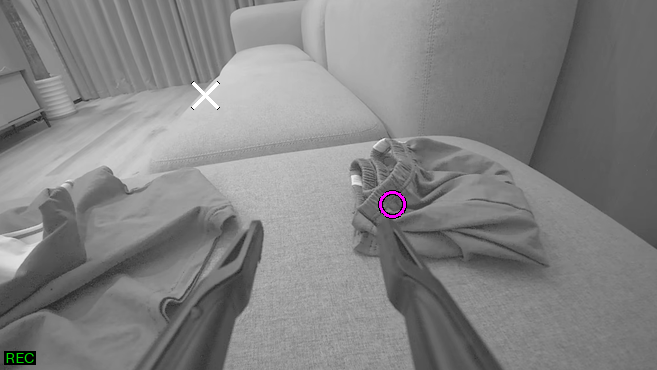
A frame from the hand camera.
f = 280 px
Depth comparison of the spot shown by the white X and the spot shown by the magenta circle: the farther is the spot shown by the white X.
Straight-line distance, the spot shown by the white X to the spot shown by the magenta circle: 36.2 inches.
